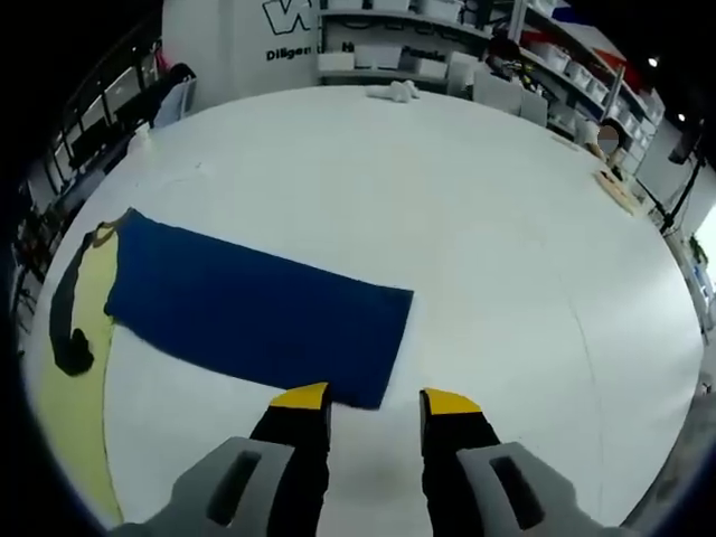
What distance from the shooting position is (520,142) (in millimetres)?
443

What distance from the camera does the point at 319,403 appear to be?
0.087 meters

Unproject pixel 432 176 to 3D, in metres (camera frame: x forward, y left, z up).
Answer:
(0.278, -0.079, 0.134)

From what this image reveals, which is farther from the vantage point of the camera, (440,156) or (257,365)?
(440,156)

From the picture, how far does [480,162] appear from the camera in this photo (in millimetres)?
323

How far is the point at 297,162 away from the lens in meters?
0.282

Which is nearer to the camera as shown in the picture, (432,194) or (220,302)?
(220,302)

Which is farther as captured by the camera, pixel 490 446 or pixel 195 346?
pixel 195 346

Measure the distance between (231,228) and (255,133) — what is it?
0.284 meters

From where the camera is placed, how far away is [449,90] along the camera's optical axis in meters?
1.242

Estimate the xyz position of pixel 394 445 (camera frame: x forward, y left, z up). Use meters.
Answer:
(0.119, -0.014, -0.102)

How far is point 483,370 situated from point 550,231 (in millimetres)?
228

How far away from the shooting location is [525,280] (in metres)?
0.195

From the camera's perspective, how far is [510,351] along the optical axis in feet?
0.511

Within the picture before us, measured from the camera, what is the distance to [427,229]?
221mm

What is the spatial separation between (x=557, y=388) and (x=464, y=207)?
8.33 inches

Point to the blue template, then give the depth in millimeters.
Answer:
(257,313), 160 millimeters

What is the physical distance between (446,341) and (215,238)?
0.231m
